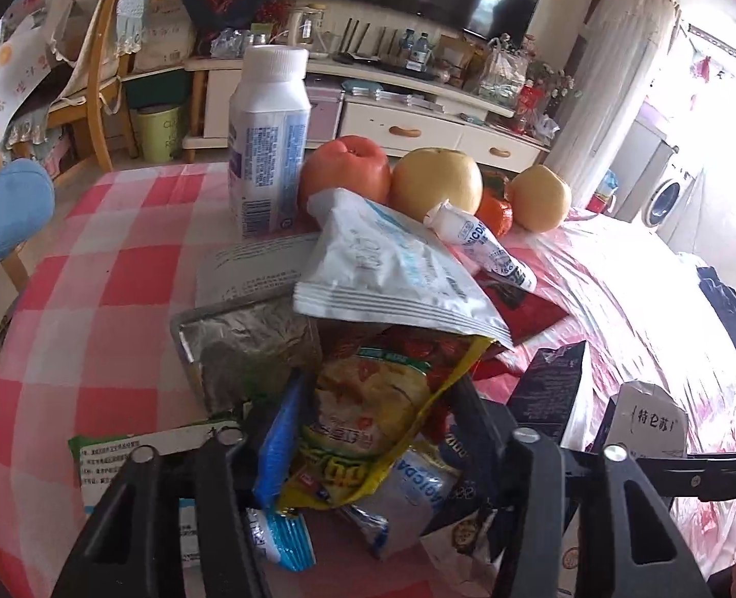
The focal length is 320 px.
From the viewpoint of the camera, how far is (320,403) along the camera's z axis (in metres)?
0.105

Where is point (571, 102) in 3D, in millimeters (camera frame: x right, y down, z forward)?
(1139, -1115, 1251)

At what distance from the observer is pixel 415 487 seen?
0.103 metres

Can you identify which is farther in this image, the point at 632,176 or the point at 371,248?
the point at 632,176

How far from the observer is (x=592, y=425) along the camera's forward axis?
0.174 m

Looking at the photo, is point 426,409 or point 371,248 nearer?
point 426,409

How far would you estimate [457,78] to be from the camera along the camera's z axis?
3.966ft

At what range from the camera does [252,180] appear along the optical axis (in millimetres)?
187

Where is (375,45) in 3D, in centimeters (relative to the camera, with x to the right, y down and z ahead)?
(2.0, -120.0, 114.4)

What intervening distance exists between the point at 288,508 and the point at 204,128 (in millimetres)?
1329

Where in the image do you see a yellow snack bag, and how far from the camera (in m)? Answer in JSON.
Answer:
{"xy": [364, 407], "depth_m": 0.102}

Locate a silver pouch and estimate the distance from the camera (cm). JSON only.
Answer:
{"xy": [380, 273], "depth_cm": 12.0}

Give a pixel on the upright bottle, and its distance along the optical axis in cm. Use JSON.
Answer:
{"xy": [268, 141], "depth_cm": 17.0}

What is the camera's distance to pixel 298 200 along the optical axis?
22.5cm

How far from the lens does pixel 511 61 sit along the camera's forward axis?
1048mm

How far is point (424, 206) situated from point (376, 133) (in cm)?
114.2

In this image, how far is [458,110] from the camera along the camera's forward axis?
1231mm

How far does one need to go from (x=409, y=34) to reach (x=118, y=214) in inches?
58.75

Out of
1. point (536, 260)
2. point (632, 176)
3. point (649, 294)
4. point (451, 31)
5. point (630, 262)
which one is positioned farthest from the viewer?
point (632, 176)

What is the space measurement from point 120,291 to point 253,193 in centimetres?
11.5
